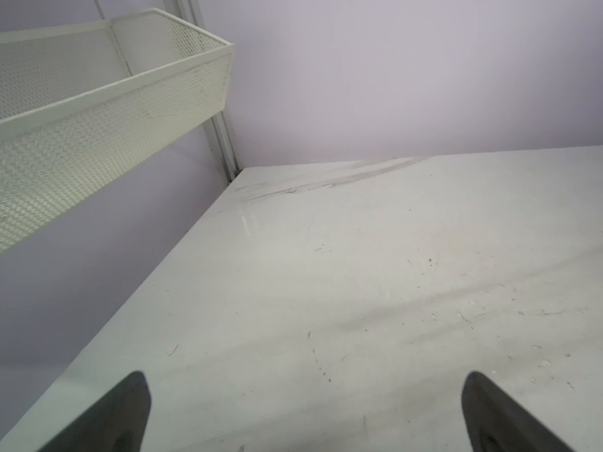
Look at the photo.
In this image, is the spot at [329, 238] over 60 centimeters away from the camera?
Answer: No.
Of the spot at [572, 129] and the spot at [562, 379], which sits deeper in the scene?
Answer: spot at [572, 129]
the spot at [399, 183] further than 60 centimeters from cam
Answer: No.
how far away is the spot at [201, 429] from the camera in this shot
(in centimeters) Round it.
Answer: 21
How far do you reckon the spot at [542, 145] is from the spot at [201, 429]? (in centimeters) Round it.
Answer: 52
